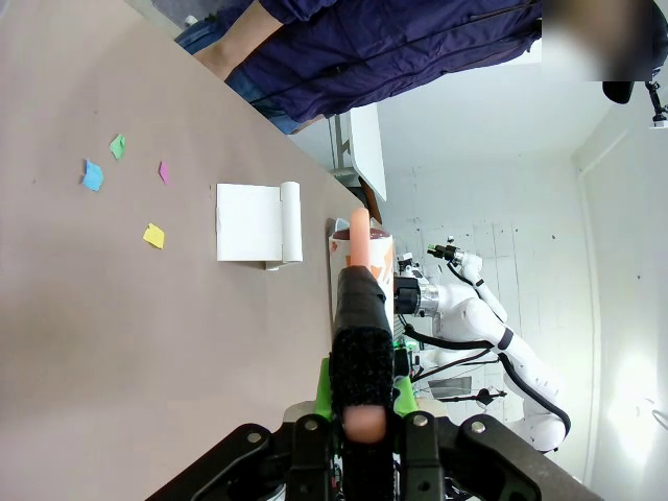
From where the camera stands, is the spot at pixel (456, 208) or the spot at pixel (266, 296) closer?

The spot at pixel (266, 296)

What's the distance from my viewpoint to the spot at pixel (641, 358)? Answer in m. No need to be exact.

2.3 m

hey which is further back, the spot at pixel (292, 99) or the spot at pixel (170, 111)

The spot at pixel (292, 99)

How far are the spot at pixel (266, 296) and the spot at pixel (602, 151) from each other? Answer in m. No need to be exact.

3.5 m

Distance between the spot at pixel (456, 208) and the spot at pixel (621, 175) please
Answer in m. No need to be exact.

1.7 m

Distance of the spot at pixel (602, 151) from the lens? Answer in m. No need to be exact.

2.7 m

how far is the spot at pixel (641, 358) from the spot at pixel (292, 99) in real life
Answer in m. No need to be exact.

3.2 m

